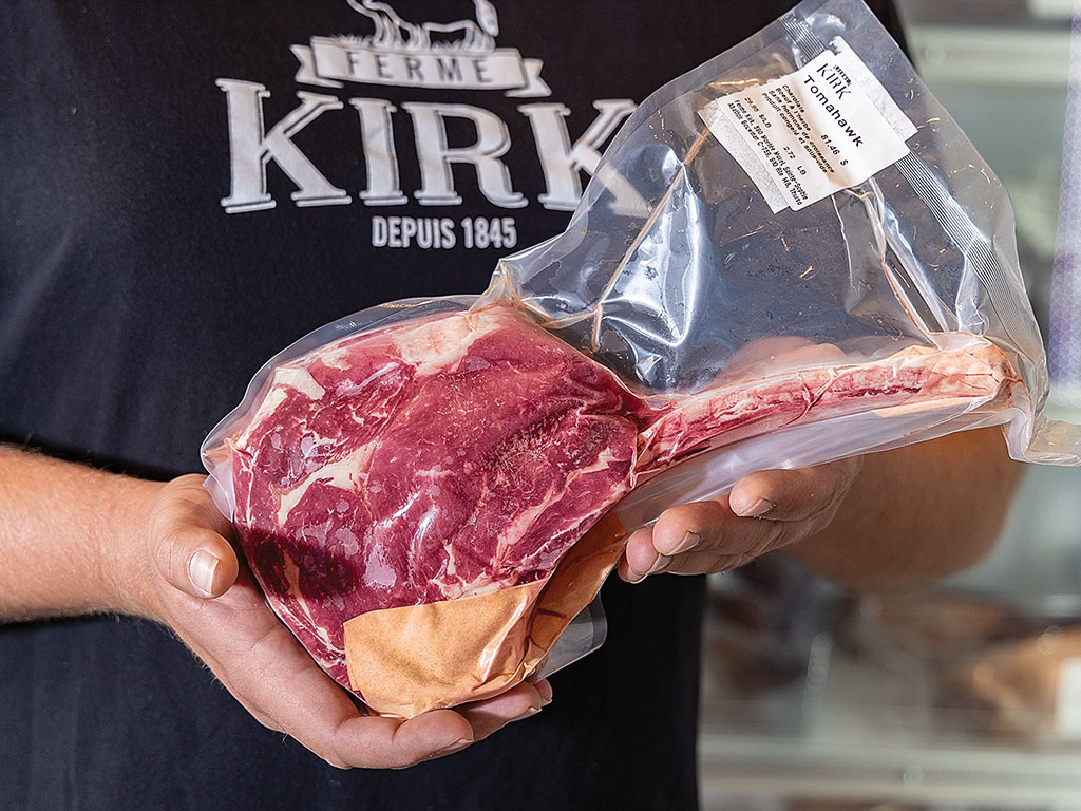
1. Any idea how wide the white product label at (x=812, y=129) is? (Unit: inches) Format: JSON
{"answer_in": 3.8}
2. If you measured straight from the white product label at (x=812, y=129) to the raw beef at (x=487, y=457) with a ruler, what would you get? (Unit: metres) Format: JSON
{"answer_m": 0.238}
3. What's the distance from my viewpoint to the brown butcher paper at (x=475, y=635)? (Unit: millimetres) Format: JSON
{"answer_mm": 839}
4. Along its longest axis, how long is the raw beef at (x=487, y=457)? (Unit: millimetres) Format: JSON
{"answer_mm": 393}
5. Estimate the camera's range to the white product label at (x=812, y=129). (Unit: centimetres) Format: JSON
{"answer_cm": 85.6}
